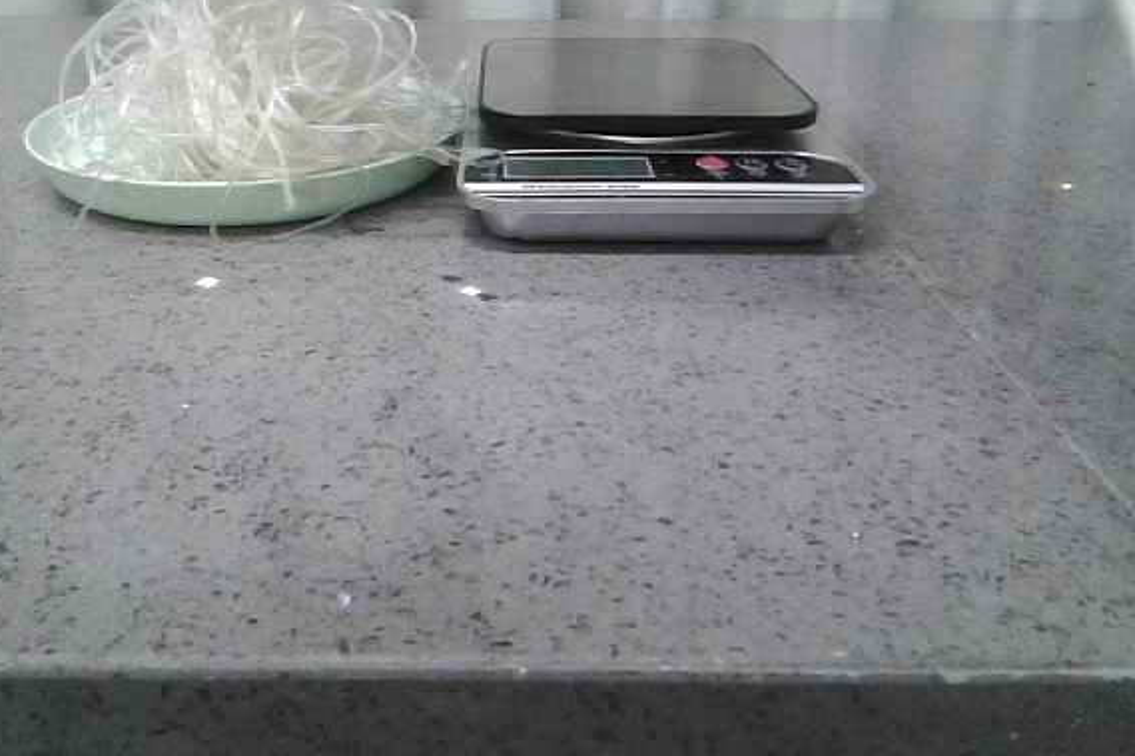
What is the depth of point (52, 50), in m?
0.785
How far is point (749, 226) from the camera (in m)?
0.338
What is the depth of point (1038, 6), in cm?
75.7
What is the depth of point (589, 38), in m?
0.849
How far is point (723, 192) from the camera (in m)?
0.340
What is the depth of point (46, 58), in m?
0.786
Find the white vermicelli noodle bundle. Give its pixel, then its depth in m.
(200, 70), 0.346 m
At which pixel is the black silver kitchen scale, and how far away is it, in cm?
(635, 138), 37.9 cm
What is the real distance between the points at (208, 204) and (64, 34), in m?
0.529
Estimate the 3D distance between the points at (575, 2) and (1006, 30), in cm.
34.2
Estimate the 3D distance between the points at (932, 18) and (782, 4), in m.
0.131
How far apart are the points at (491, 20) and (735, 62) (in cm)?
21.6
